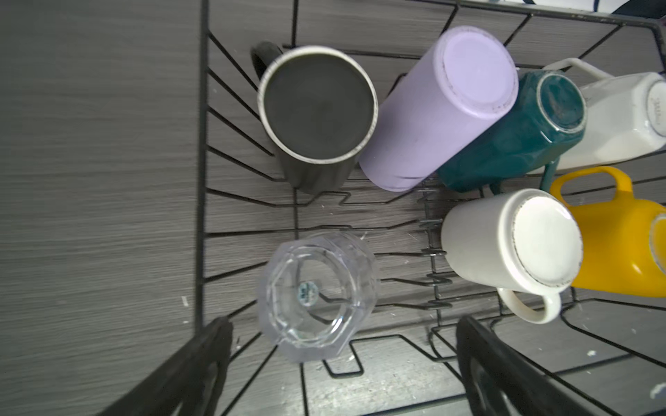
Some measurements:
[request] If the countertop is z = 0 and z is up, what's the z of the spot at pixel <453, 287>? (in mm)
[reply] 0mm.
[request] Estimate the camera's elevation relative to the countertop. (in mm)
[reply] 265mm.
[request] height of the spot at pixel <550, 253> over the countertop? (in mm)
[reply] 107mm.
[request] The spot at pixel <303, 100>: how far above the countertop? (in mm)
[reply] 122mm.
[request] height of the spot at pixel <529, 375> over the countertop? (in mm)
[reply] 206mm.
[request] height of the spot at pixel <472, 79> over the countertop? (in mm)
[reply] 157mm.
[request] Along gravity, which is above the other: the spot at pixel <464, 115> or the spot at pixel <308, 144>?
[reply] The spot at pixel <464, 115>.
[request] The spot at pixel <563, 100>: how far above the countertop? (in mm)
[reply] 140mm.
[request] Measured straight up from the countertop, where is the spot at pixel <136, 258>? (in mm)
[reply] 0mm.
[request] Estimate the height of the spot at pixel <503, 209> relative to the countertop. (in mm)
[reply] 104mm.
